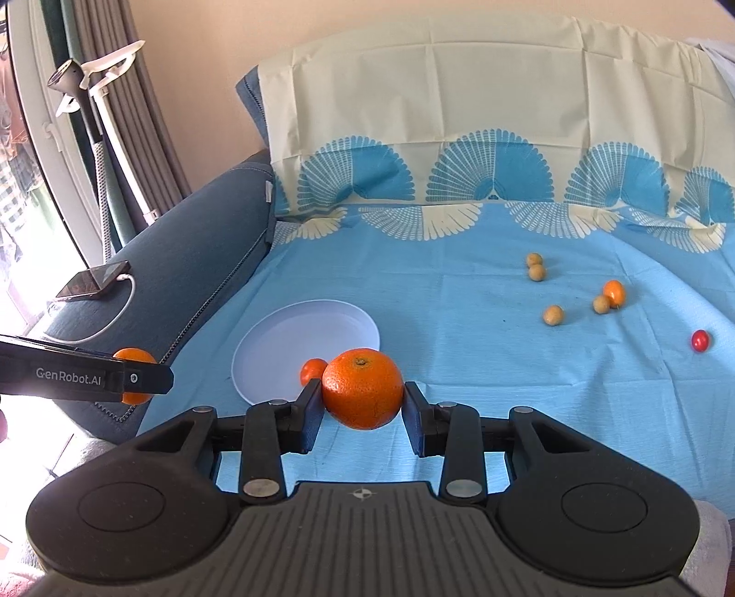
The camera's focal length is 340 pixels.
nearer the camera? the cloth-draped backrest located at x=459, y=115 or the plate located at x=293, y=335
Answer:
the plate
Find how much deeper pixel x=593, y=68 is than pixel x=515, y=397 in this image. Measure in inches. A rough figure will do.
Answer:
4 inches
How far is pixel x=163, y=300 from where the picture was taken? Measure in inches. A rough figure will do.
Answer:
18 inches
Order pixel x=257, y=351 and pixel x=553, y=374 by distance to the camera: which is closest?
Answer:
pixel x=553, y=374
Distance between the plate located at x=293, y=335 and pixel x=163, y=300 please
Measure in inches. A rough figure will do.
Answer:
8 inches
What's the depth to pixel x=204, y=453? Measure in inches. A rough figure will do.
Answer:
3 inches
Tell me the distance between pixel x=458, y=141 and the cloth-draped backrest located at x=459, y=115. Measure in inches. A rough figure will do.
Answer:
2 inches
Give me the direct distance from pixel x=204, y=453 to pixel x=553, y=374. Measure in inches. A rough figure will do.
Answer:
15 inches
